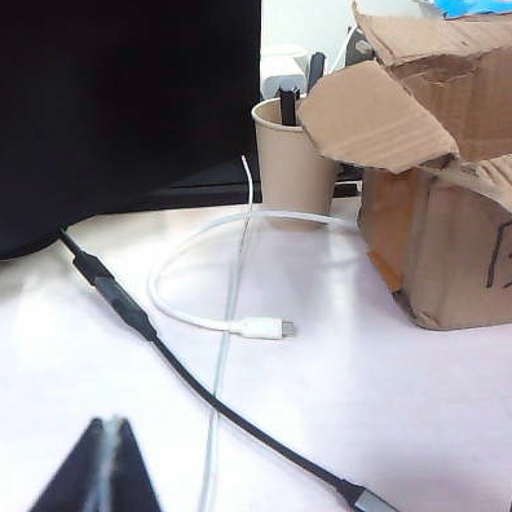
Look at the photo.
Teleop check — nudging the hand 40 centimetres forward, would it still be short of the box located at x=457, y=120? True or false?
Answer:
False
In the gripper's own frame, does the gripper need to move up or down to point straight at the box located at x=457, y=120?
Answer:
Down
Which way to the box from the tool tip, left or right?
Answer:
right
